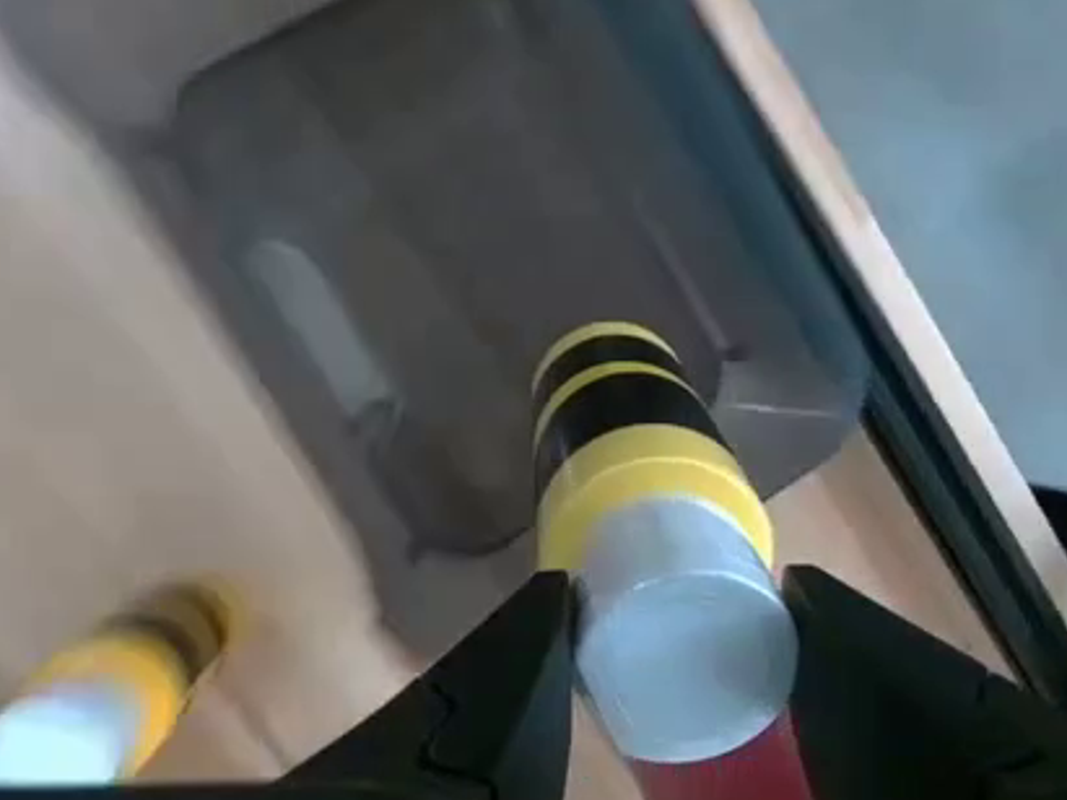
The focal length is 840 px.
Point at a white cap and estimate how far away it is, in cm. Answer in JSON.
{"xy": [686, 648], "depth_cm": 9.8}
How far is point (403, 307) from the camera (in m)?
0.27
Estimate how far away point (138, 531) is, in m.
0.26
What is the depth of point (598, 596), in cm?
10.0
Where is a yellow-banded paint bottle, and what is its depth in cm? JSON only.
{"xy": [76, 736], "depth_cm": 18.0}
